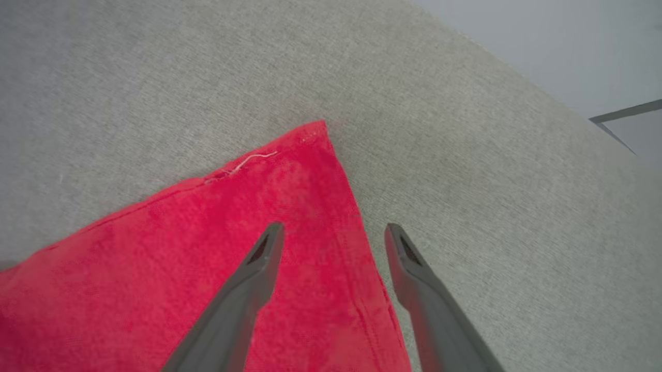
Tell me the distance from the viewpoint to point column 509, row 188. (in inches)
It's about 6.5 in away.

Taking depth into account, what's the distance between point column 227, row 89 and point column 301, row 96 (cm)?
approx 4.8 cm

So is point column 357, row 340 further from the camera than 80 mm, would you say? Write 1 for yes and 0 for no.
1

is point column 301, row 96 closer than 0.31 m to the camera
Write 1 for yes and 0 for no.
1

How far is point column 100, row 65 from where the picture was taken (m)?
The camera is 0.158 m from point column 100, row 65.

